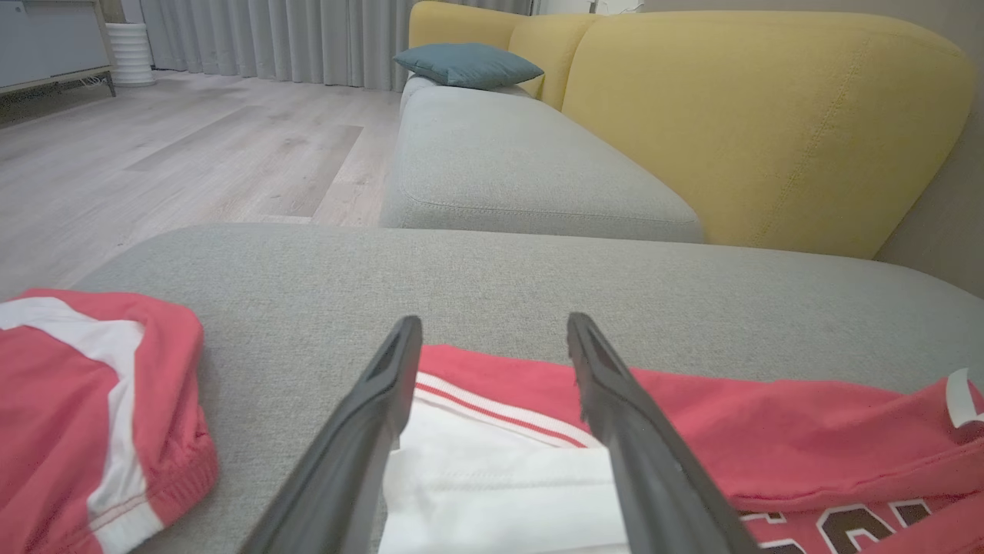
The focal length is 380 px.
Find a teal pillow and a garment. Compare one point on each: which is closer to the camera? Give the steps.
Teal pillow: pixel (473, 66), depth ≈ 146.5 cm
Garment: pixel (108, 452), depth ≈ 13.7 cm
Depths: 13.7 < 146.5
Answer: garment
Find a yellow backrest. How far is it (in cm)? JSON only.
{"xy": [787, 112], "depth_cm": 56.3}
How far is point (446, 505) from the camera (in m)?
0.148
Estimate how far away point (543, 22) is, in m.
1.787
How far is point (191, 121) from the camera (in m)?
1.844
